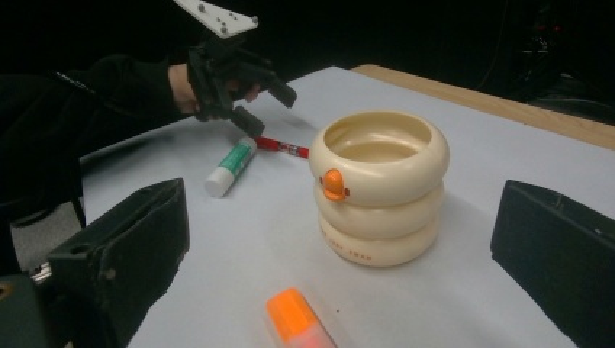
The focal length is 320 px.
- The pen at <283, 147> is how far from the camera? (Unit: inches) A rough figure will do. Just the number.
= 17
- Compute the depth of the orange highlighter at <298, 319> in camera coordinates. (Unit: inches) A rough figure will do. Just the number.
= 8
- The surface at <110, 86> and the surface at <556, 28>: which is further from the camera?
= surface at <556, 28>
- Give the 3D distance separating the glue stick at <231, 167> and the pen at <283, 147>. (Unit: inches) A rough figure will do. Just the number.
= 3
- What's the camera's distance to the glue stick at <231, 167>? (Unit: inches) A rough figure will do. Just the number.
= 14
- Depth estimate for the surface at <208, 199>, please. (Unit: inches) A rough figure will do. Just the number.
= 14
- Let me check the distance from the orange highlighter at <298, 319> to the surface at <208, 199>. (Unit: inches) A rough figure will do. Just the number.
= 8
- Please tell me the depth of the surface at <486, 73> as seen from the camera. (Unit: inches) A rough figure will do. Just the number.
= 56
